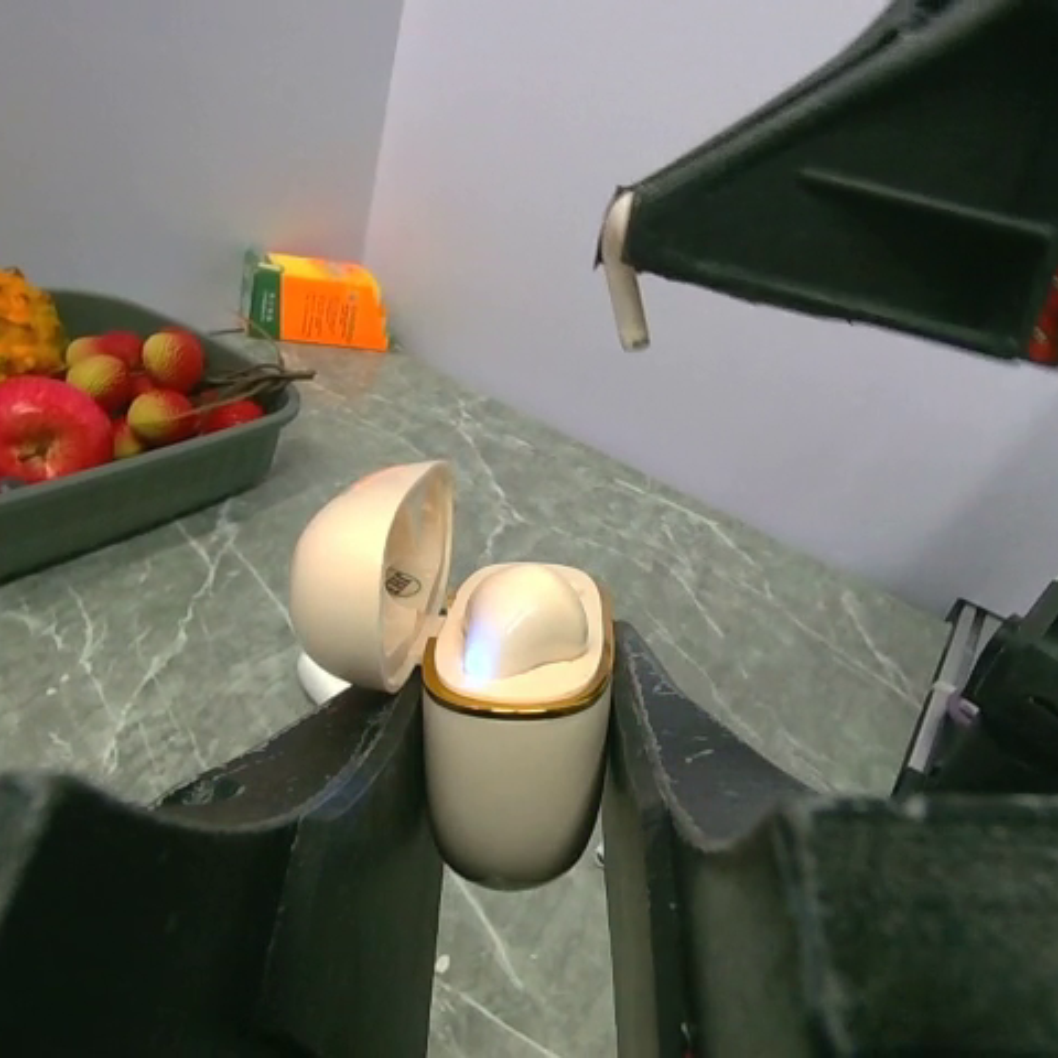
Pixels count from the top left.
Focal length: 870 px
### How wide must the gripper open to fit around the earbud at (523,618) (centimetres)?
About 1.4 cm.

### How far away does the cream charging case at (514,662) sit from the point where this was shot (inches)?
About 3.8 in.

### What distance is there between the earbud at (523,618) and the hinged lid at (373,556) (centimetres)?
About 1.8 cm.

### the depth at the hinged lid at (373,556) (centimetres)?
About 9.7 cm.

